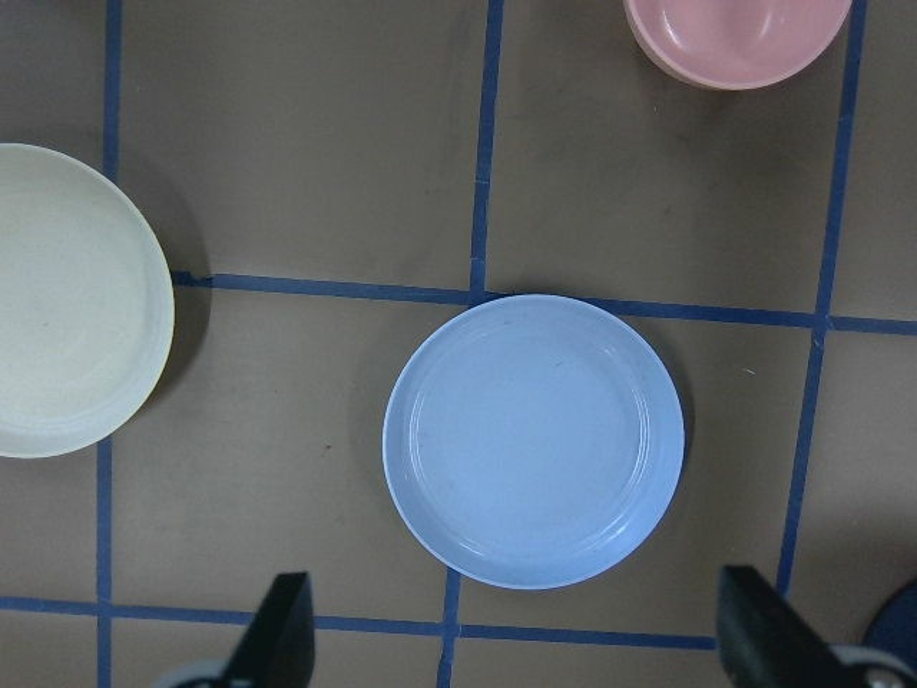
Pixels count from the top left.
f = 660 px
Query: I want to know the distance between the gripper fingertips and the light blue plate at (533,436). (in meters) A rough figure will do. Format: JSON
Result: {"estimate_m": 0.31}
